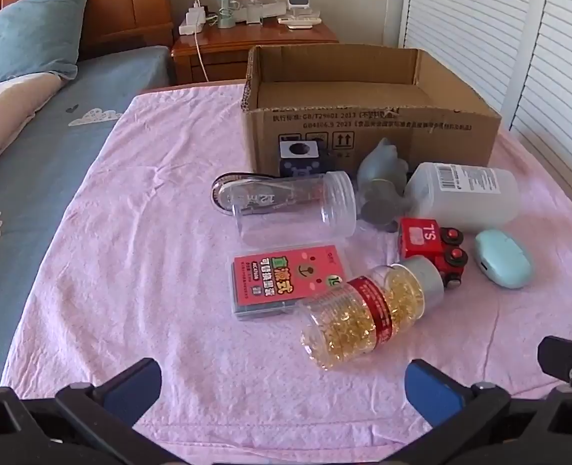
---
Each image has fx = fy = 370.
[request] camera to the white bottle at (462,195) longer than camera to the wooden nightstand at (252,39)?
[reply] No
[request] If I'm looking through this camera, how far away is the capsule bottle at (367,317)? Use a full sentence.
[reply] Along the camera's viewing axis, the capsule bottle at (367,317) is 200 mm out.
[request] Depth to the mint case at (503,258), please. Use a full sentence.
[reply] From where the picture was taken, the mint case at (503,258) is about 258 mm away.
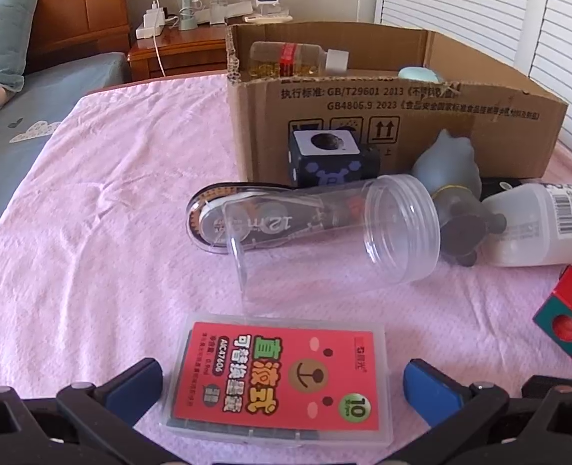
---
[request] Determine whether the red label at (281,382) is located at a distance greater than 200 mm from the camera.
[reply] No
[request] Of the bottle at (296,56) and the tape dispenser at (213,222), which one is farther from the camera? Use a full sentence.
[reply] Of the tape dispenser at (213,222) and the bottle at (296,56), the more distant from the viewpoint is the bottle.
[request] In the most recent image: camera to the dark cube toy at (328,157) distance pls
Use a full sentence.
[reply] From the lens, the dark cube toy at (328,157) is about 185 mm away.
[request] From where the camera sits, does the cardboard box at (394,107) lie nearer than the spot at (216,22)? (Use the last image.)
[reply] Yes
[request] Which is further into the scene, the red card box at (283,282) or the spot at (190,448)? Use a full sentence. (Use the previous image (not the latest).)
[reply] Of the red card box at (283,282) and the spot at (190,448), the one with the larger depth is the red card box at (283,282).
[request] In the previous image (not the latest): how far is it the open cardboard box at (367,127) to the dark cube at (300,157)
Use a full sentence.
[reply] Between the open cardboard box at (367,127) and the dark cube at (300,157), the distance is 71 mm.
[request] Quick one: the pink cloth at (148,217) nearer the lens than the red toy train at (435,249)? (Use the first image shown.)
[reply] No
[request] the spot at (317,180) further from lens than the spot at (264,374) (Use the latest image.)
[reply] Yes
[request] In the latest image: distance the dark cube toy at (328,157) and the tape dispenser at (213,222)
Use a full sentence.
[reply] The 3D distance between the dark cube toy at (328,157) and the tape dispenser at (213,222) comes to 66 mm.
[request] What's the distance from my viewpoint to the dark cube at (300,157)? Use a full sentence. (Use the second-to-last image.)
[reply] From the lens, the dark cube at (300,157) is about 304 mm away.
